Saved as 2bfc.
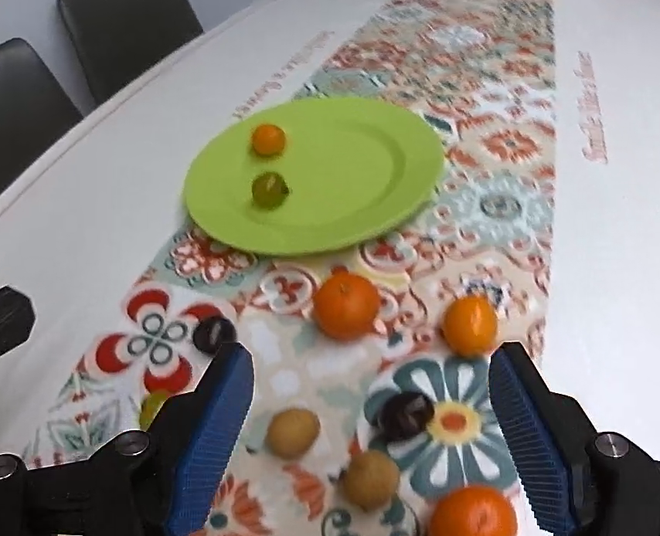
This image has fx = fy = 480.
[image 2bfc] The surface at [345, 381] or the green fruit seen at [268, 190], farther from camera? I'd go with the green fruit seen at [268, 190].
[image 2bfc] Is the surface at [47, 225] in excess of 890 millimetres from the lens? no
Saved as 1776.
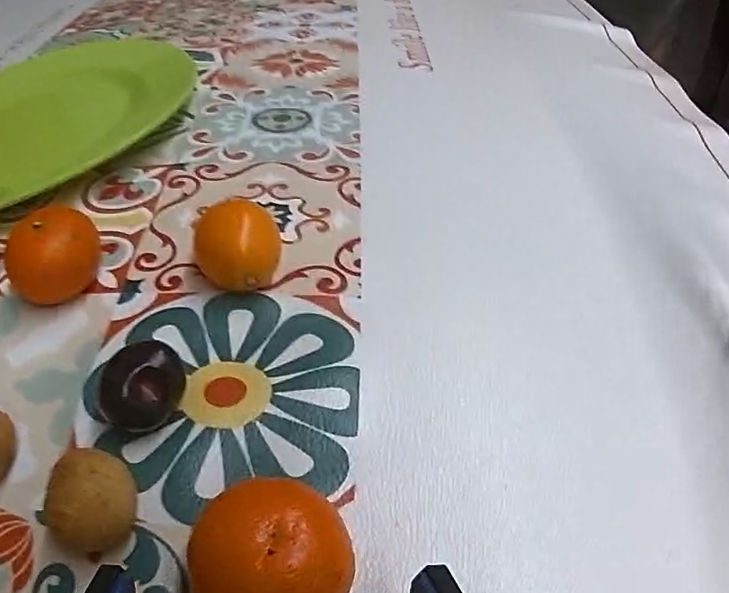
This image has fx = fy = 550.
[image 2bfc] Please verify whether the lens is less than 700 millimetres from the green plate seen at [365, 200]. yes
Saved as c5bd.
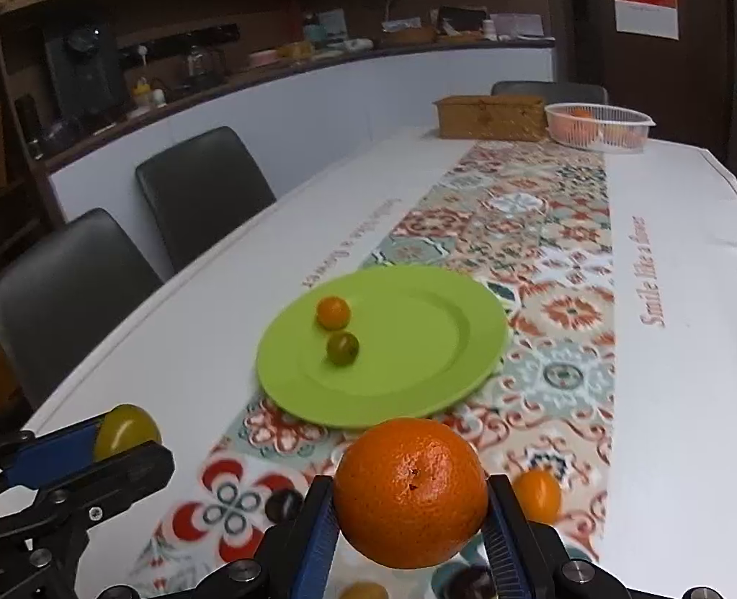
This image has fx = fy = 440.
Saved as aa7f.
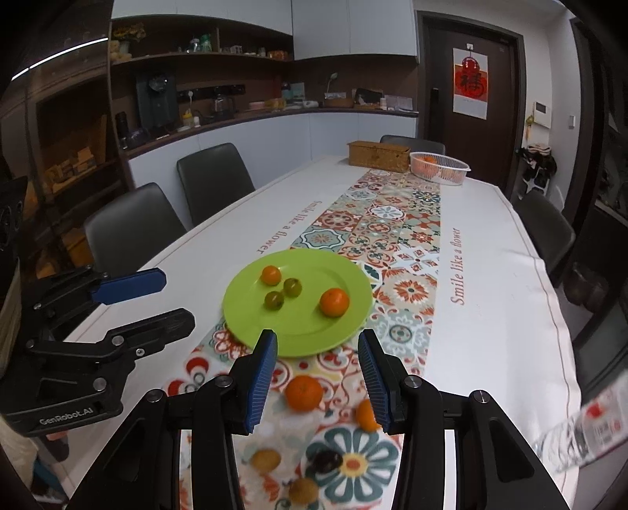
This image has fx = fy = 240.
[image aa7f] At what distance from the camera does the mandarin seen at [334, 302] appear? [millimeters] Close to 314 millimetres.
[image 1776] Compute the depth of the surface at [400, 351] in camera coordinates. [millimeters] The camera is 190 millimetres from the surface at [400, 351].
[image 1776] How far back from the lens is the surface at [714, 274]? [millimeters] Somewhere near 248 millimetres.
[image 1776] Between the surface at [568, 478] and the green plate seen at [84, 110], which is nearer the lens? Should be the surface at [568, 478].
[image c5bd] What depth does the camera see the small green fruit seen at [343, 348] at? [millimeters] Approximately 366 millimetres.
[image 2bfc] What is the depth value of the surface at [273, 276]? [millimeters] Estimated at 335 millimetres.
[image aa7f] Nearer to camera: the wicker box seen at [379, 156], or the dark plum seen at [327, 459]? The nearer one is the dark plum.
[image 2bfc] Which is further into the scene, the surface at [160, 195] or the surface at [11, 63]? It's the surface at [11, 63].
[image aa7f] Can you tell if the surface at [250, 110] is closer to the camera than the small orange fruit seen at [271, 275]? no
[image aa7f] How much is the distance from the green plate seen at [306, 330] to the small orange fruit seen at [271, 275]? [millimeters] That's roughly 110 millimetres.
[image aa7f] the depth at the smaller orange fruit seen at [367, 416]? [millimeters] Its depth is about 203 millimetres.
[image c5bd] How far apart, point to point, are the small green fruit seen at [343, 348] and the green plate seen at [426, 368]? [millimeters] ~70 millimetres
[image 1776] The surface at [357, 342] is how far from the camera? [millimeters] I'd say 191 millimetres.
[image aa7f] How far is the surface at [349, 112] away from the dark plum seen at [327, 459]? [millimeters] Around 2055 millimetres, point to point.
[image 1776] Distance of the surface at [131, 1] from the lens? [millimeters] Close to 513 millimetres.
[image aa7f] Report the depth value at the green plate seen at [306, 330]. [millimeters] Around 314 millimetres.
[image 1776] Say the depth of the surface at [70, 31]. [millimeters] Around 457 millimetres.
